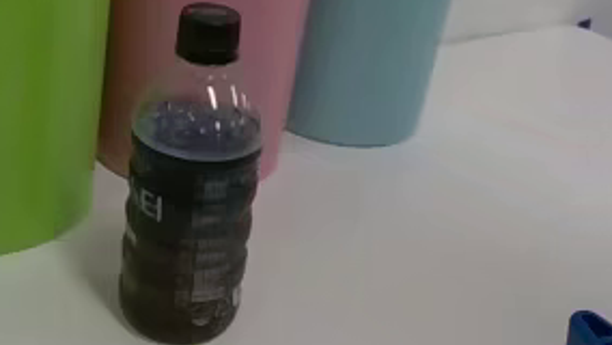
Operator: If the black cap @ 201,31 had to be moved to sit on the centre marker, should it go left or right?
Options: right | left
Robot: right
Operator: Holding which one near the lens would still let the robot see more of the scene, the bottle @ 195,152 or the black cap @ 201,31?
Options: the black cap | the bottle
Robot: the black cap
